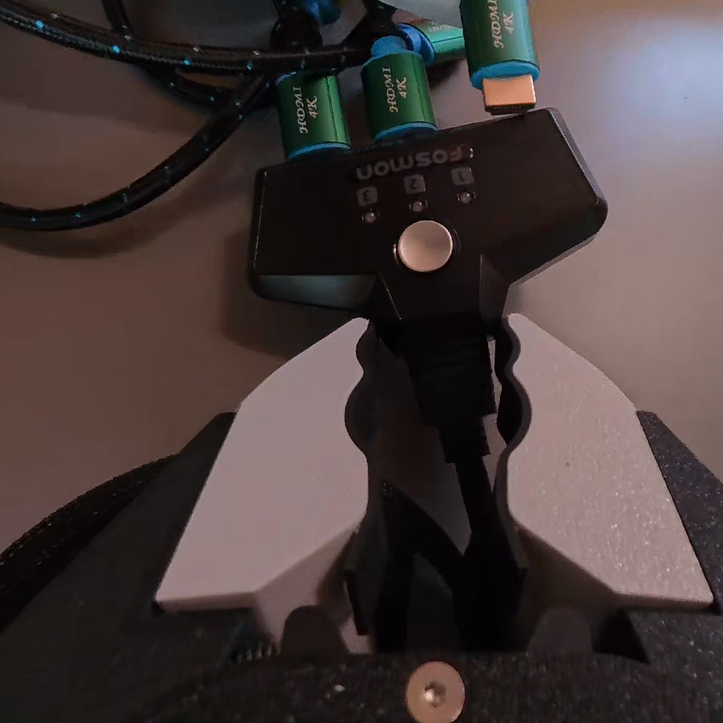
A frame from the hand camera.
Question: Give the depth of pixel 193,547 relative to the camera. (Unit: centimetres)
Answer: Maybe 7.3 centimetres.

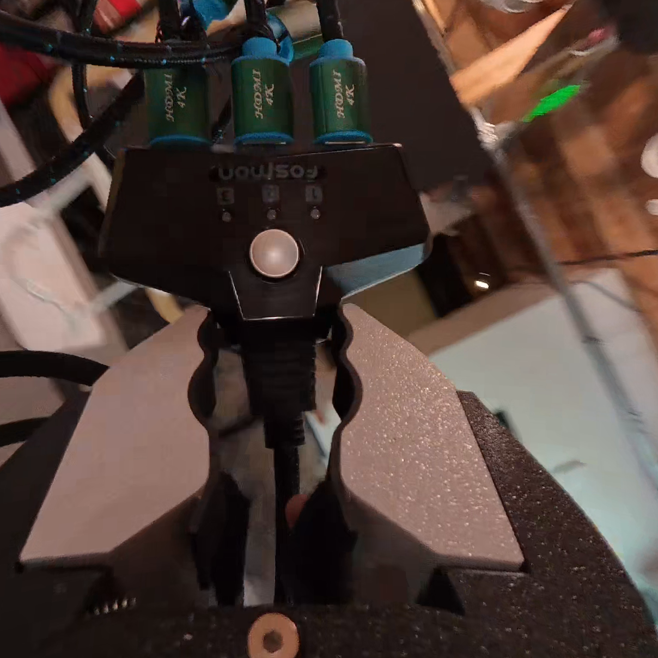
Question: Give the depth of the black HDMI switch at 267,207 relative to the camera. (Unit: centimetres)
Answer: Maybe 12.8 centimetres.

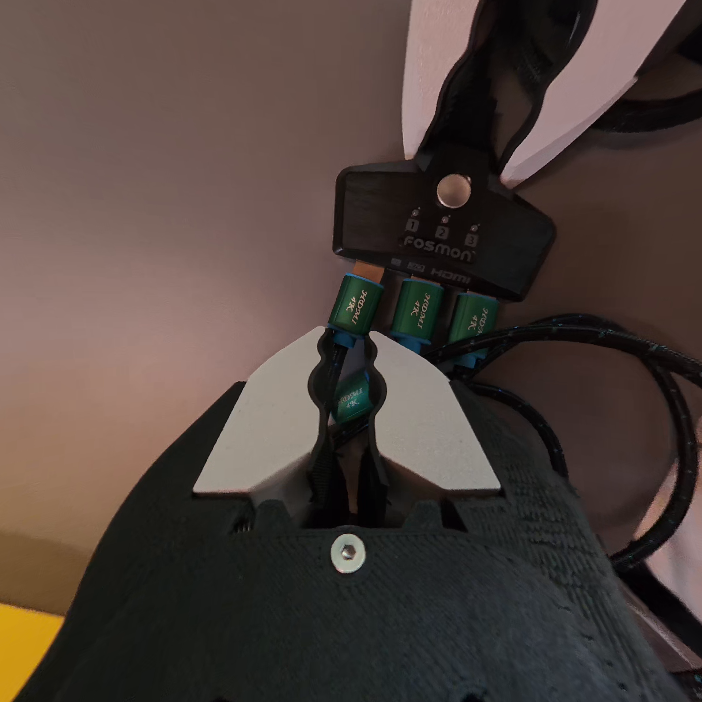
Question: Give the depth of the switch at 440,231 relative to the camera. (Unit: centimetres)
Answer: Maybe 12.6 centimetres.

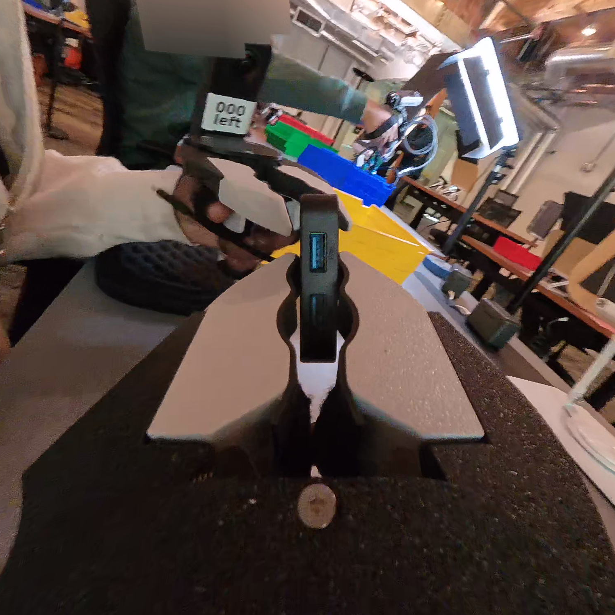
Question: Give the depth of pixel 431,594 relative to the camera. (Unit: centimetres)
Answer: Maybe 4.5 centimetres.

